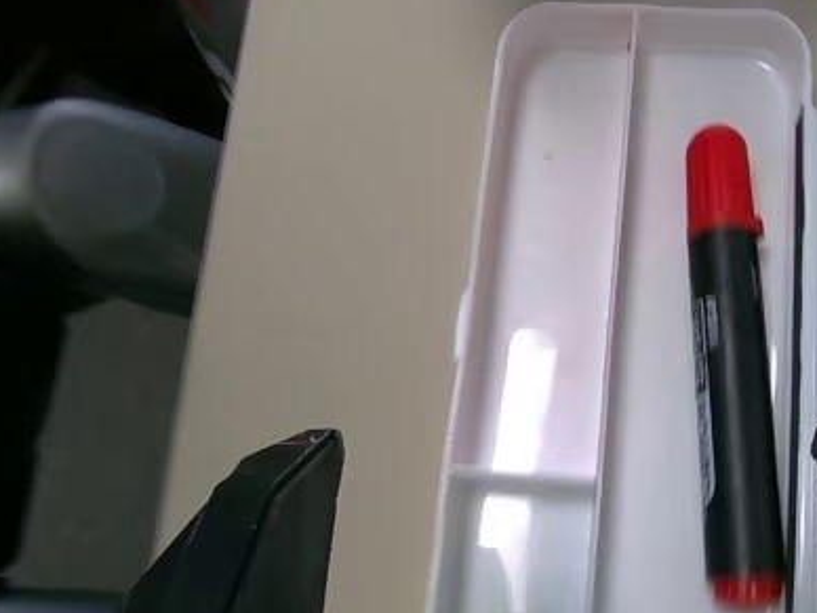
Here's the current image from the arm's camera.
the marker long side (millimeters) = 127
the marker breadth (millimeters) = 17
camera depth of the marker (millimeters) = 193
